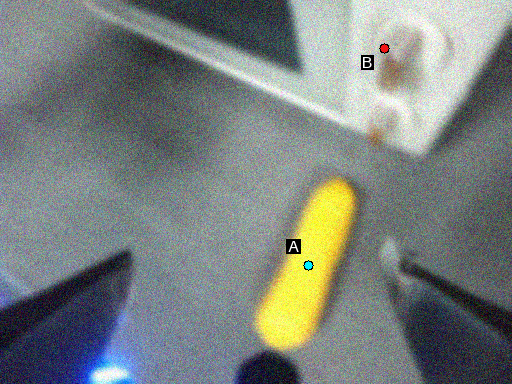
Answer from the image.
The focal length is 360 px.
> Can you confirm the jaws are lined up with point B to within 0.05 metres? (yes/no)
no
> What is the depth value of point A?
0.278 metres
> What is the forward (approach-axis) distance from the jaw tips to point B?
0.053 metres
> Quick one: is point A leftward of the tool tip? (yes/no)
no
